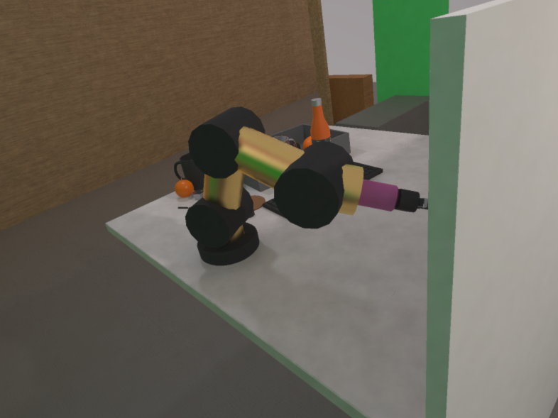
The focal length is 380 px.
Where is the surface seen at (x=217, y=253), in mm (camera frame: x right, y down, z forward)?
(-135, 96, 824)

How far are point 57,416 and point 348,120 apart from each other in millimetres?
2037

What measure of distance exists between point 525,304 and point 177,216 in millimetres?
884

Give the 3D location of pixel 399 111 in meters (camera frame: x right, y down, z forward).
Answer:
(0.735, -0.600, 2.297)

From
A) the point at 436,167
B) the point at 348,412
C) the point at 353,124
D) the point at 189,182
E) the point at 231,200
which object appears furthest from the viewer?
the point at 353,124

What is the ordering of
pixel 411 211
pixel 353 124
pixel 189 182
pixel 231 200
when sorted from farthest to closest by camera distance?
1. pixel 353 124
2. pixel 189 182
3. pixel 231 200
4. pixel 411 211

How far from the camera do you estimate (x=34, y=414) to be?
1446 mm

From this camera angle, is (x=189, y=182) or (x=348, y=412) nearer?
(x=348, y=412)

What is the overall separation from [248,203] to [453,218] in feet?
2.085

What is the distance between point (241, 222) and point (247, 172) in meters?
0.180

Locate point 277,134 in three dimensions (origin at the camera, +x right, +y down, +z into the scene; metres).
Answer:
(-0.005, -0.284, 1.430)

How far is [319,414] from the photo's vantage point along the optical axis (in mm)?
1253

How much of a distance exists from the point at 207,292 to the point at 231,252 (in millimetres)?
102

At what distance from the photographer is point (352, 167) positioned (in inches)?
24.42

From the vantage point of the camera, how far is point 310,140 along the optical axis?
51.53 inches

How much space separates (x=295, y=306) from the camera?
68.3cm

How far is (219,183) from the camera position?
0.760 meters

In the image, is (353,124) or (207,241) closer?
(207,241)

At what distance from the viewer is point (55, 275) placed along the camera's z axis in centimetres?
233.9

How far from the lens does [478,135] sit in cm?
24.8

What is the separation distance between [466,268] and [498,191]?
0.069m

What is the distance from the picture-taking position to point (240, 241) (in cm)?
85.0
